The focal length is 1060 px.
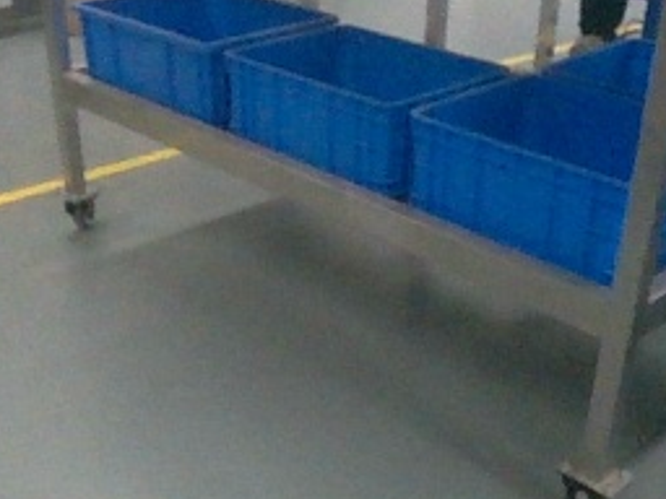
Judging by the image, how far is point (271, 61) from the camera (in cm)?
209.0

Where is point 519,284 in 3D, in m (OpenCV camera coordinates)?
(0.270, 0.053, 1.539)

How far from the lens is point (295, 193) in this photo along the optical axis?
1.863 meters

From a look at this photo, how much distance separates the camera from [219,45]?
198.8 cm

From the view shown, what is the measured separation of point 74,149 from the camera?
2.453 meters

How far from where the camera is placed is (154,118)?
2.137 m

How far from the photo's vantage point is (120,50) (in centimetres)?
220.4

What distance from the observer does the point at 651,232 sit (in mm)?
1359

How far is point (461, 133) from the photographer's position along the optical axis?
5.259 feet

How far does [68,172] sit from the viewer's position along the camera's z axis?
247.4 cm
